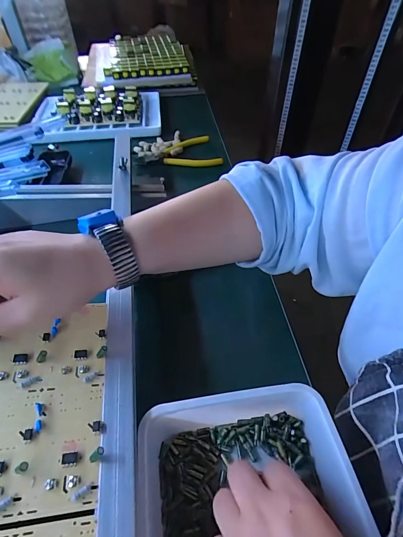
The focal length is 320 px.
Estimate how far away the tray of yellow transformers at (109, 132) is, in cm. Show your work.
Edges: (32, 120), (160, 113)
True span ≈ 27.4 cm
Span in pixels = √((160 - 32)² + (120 - 113)²) = 128 px
Distance from the camera = focal length · true span / span in pixels = 320 · 27.4 / 128 = 68.5 cm
